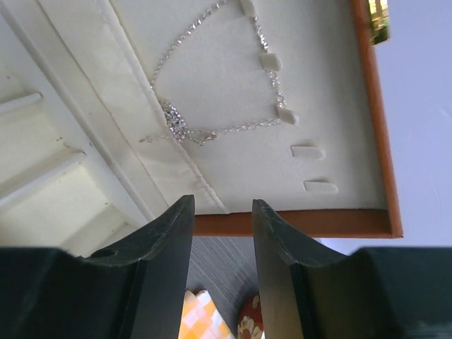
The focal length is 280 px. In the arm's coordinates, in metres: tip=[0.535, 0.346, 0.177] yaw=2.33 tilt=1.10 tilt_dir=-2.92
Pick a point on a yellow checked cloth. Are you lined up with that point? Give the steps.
Yellow checked cloth: at (201, 323)
Spot straight below the gripper: (143, 192)
Gap right in the image ≈ 0.113 m
Gap up in the image ≈ -0.170 m
Image right, in the arm's axes = (cos(yaw), sin(yaw)) = (cos(2.33), sin(2.33)) = (-0.688, 0.725)
Image up, in the arm's axes = (-sin(yaw), cos(yaw)) = (-0.725, -0.688)
Move = gap right × image right + gap up × image up = 0.113 × (-0.688, 0.725) + (-0.170) × (-0.725, -0.688) = (0.046, 0.199) m
Goal = tip + move = (0.535, 0.346) + (0.046, 0.199) = (0.581, 0.545) m
Length of the move = √(0.046² + 0.199²) = 0.204 m
Lined up (within 0.02 m)? 0.204 ≥ 0.02, so no
